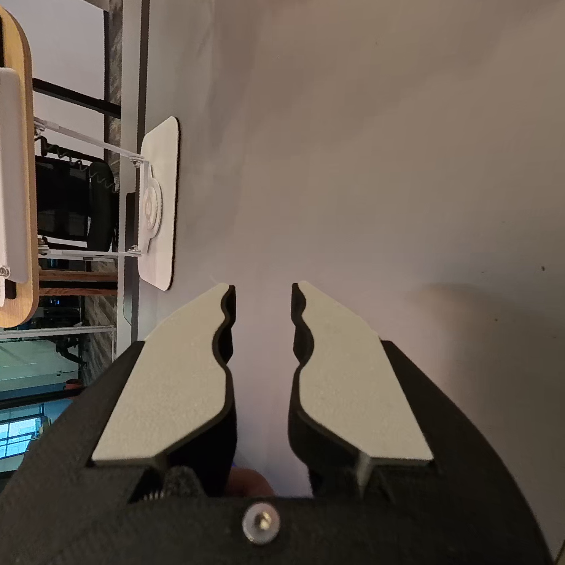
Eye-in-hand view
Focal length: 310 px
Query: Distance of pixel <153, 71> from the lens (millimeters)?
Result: 478 mm
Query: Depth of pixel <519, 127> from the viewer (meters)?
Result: 0.129 m
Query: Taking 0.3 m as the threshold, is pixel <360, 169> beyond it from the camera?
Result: nope
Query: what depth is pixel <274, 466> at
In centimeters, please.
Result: 23.6 cm
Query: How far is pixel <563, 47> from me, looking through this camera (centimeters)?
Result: 12.1 cm
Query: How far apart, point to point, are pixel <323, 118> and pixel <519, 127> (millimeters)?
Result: 111 mm
